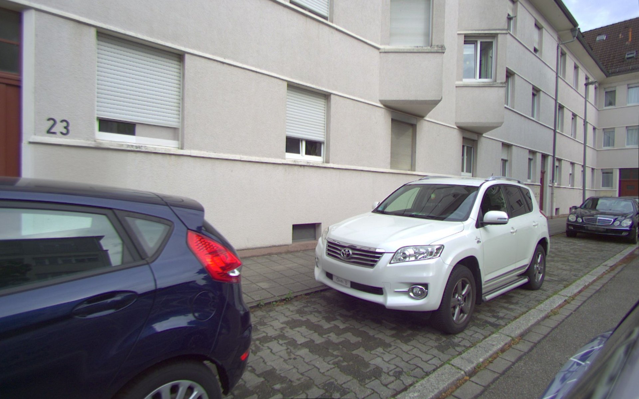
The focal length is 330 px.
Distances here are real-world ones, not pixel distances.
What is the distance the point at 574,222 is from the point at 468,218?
33.2 feet

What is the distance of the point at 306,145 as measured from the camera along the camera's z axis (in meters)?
7.77

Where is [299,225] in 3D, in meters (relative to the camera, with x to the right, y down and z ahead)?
(-0.34, 0.62, 7.13)

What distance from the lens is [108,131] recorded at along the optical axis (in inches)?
202

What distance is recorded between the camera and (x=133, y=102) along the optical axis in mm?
4995

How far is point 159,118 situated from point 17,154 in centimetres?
181

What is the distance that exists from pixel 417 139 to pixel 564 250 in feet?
15.2

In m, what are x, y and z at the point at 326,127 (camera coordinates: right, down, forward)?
(0.26, -1.50, 7.53)

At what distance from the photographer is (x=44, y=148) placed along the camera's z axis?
4.24 m

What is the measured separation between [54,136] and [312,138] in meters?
4.51

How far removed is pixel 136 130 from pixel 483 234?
5071 millimetres

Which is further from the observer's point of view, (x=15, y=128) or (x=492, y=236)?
(x=15, y=128)

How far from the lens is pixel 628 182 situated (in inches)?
962

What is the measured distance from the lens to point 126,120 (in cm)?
499

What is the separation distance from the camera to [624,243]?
10.1m

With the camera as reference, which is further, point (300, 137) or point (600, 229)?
point (600, 229)

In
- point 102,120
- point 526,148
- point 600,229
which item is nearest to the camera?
point 102,120

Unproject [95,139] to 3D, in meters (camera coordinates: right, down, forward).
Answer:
(-3.15, -0.78, 4.75)

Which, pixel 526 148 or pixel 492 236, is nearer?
pixel 492 236

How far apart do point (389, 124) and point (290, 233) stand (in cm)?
410

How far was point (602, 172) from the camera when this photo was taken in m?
25.4

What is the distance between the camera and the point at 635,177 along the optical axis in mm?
24119

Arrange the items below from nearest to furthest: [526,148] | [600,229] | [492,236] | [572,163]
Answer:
[492,236], [600,229], [526,148], [572,163]
